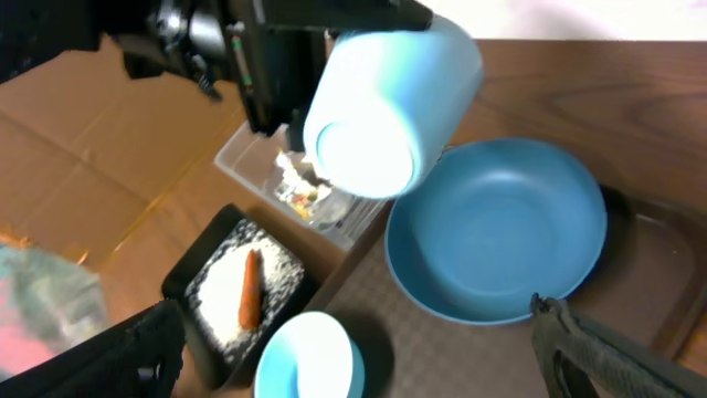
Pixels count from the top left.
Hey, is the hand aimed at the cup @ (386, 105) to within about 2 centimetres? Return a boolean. false
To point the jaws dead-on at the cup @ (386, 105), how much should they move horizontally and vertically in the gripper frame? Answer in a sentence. It's 1.4 centimetres right and 4.5 centimetres up.
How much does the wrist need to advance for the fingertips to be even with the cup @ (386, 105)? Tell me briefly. The cup @ (386, 105): 7.4 centimetres.
